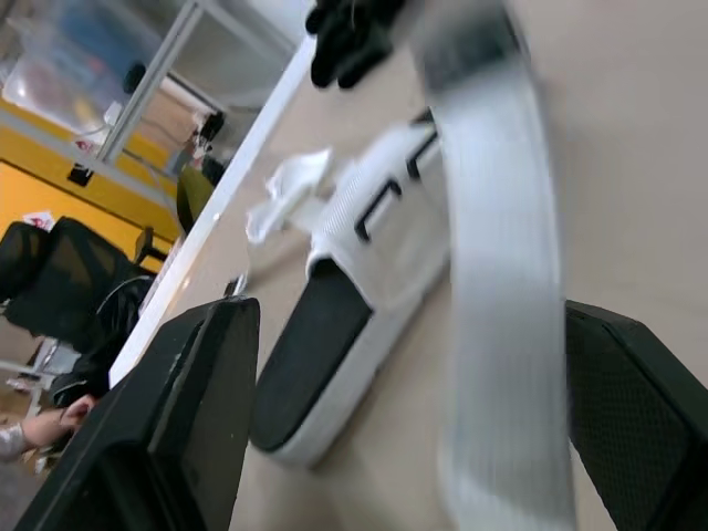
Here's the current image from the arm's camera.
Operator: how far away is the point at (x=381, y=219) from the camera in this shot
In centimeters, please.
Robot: 22.0
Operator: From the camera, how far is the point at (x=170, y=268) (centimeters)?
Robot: 71.1
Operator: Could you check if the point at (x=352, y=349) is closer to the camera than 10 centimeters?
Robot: no
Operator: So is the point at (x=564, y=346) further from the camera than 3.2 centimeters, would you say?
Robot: yes
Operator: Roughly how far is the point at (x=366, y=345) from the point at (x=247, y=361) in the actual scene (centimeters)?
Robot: 15.6
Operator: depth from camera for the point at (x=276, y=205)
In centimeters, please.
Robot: 32.7
